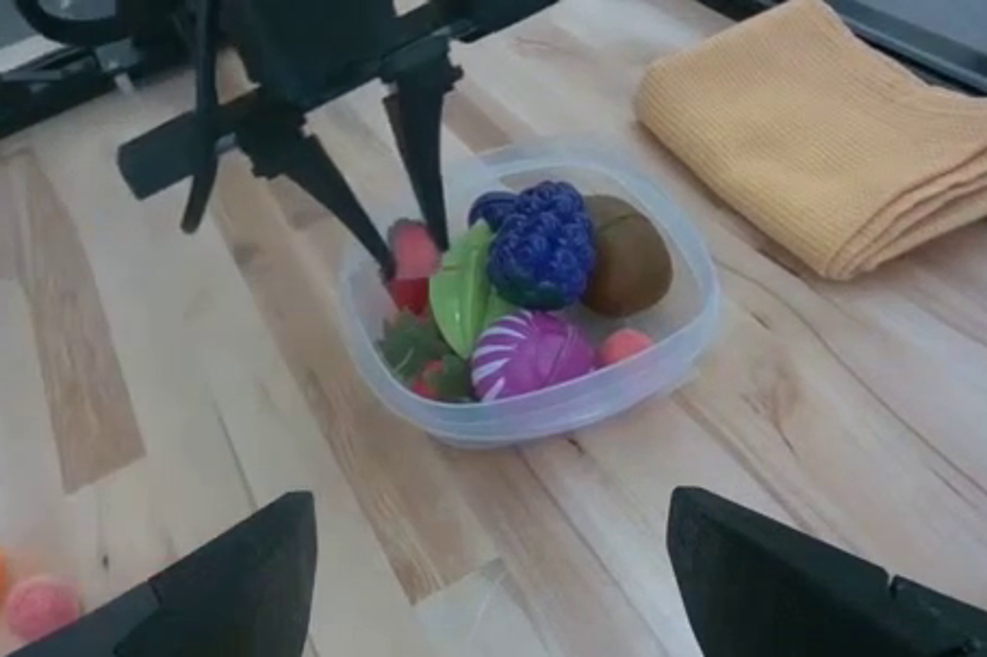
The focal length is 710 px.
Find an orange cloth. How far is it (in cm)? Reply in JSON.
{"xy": [851, 155], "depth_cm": 37.4}
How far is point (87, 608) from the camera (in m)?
0.33
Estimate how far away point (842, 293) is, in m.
0.36
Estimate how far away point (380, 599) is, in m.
0.30
